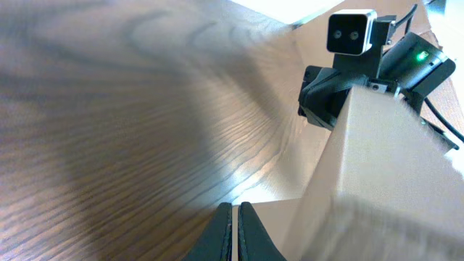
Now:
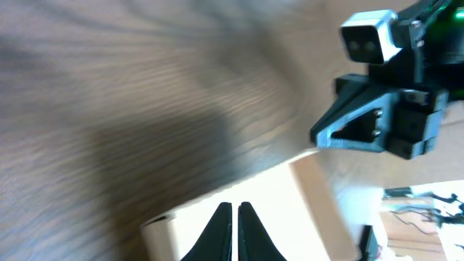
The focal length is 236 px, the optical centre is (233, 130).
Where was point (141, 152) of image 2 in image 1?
[136, 210]
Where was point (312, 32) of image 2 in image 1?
[287, 69]
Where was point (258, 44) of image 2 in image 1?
[245, 81]
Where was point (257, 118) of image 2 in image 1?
[246, 158]
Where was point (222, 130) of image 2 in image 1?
[216, 174]
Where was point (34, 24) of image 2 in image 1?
[17, 61]
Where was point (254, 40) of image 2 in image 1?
[241, 77]
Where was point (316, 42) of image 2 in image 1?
[290, 78]
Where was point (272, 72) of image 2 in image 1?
[257, 109]
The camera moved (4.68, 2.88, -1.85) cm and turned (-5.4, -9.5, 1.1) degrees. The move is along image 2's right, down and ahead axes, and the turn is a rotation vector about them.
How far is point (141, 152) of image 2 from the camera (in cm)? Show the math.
Match in image 1: (136, 210)
Lens distortion: small
Corrected for the turn = (136, 210) rotated by (5.4, 9.5, -1.1) degrees = (182, 184)
Shift in x = 182 - 141 = 41 px
Pixels from centre = 182 - 233 = -51 px
Depth = (focal length * move right - pixels from centre * move ahead) / shift = (236 * 4.68 - (-51) * (-1.85)) / 41 = (1104.48 - 94.35) / 41 = 1010.13 / 41 = 24.6 cm
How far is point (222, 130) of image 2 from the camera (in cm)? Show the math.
Match in image 1: (216, 174)
Lens distortion: small
Corrected for the turn = (216, 174) rotated by (5.4, 9.5, -1.1) degrees = (256, 151)
Shift in x = 256 - 222 = 34 px
Pixels from centre = 256 - 233 = 23 px
Depth = (focal length * move right - pixels from centre * move ahead) / shift = (236 * 4.68 - 23 * (-1.85)) / 34 = (1104.48 - (-42.55)) / 34 = 1147.03 / 34 = 33.7 cm
